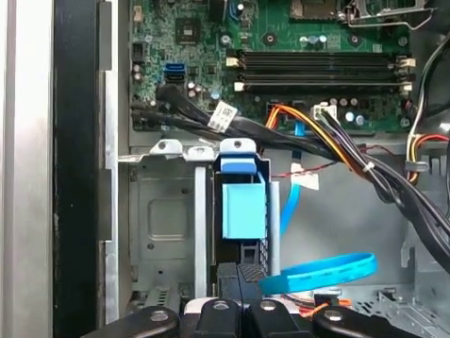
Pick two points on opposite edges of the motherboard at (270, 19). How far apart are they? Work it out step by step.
Physical size ≈ 23.2 cm
Endpoints: (131, 19), (406, 19)
Size in the image = 406 − 131 = 275 px
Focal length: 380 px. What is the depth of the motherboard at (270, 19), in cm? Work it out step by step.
Distance from the camera = focal length × physical size / size in the image = 380 × 23.2 / 275 = 32.1 cm
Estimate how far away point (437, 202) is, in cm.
27.3
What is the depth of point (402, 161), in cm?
33.0
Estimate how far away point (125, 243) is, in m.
0.307
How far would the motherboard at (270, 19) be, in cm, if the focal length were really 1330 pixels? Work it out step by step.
Distance from the camera = focal length × physical size / size in the image = 1330 × 23.2 / 275 = 112.2 cm
